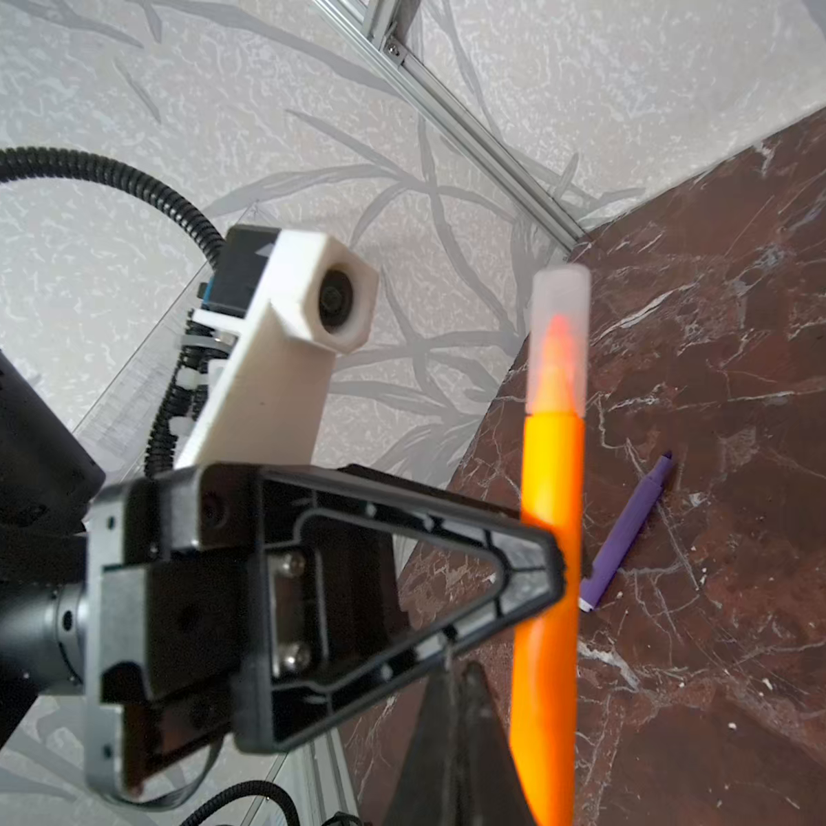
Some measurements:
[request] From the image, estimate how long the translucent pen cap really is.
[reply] 1.4 in.
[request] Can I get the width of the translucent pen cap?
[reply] 0.6 in.
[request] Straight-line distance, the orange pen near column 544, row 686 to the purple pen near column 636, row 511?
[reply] 9.7 in.
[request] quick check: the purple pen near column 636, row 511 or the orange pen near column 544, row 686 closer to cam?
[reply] The orange pen.
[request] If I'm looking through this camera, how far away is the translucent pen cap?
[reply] 4.7 in.
